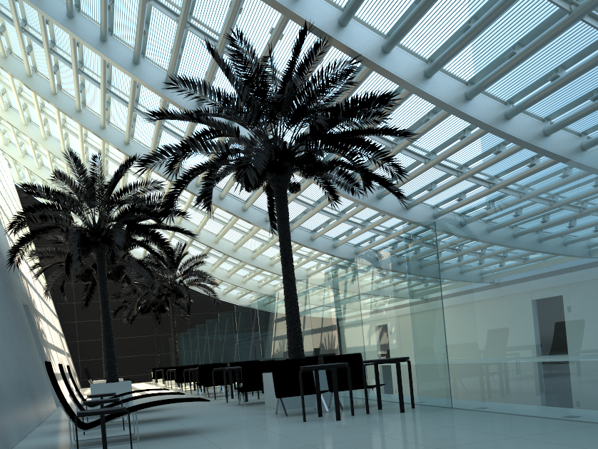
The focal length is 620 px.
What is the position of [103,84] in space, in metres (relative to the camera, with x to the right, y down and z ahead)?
(-5.87, -4.11, 19.79)

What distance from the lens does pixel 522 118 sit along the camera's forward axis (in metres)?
13.4

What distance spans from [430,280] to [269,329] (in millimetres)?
8518

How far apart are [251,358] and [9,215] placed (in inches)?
479

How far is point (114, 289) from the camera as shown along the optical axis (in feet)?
131

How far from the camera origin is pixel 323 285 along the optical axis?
13.3 m

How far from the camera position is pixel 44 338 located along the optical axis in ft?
69.0

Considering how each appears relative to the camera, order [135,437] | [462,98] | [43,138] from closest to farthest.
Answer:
[135,437] → [462,98] → [43,138]

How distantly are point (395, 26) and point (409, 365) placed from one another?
22.0ft

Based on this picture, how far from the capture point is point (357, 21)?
12.9m

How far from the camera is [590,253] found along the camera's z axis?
20.4 feet

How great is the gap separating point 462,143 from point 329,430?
927 cm

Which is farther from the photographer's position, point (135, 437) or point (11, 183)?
point (11, 183)

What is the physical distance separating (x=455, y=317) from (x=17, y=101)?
22.7 meters

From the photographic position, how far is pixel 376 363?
29.1 ft

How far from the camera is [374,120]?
42.5 ft

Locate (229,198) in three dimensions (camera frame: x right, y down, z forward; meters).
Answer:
(-2.61, -0.92, 23.90)

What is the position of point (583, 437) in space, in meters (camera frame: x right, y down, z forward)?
(2.50, 1.85, 5.25)

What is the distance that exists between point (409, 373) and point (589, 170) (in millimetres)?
3992

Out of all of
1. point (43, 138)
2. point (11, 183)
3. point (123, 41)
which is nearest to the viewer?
point (123, 41)

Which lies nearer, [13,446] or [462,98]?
[13,446]

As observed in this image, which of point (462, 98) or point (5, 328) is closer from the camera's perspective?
point (5, 328)

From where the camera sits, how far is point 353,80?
14.0m
